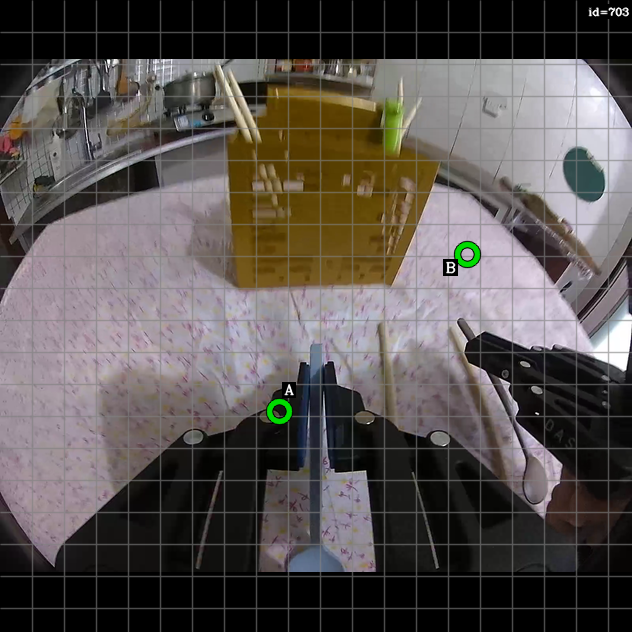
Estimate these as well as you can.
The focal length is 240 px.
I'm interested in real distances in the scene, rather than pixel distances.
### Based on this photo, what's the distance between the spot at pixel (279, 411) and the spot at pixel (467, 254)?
Approximately 35 cm.

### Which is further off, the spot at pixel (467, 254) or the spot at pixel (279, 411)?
the spot at pixel (467, 254)

